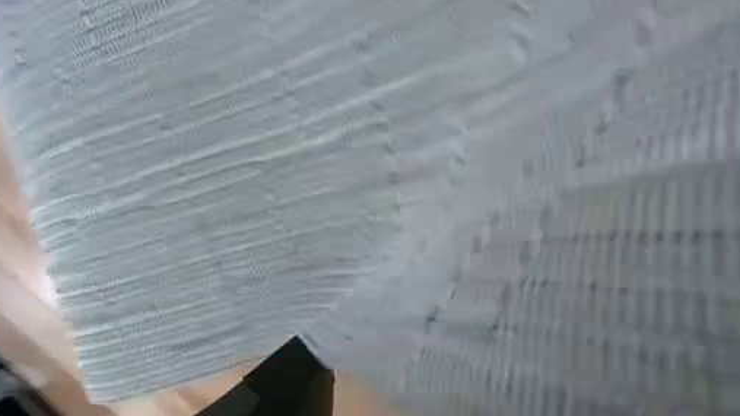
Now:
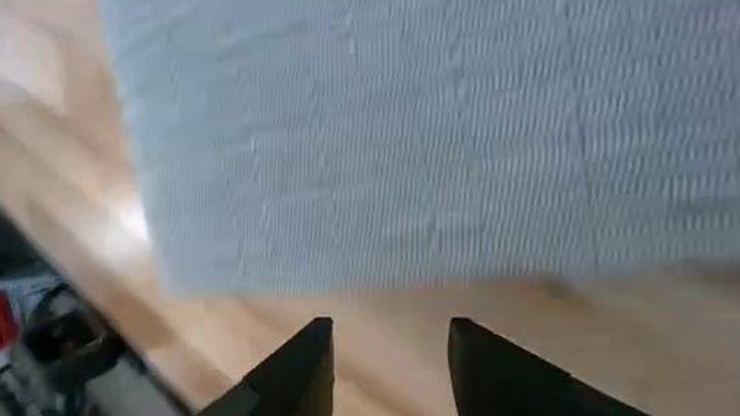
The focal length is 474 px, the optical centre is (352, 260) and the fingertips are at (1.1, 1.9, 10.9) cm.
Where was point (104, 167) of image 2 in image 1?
[26, 247]
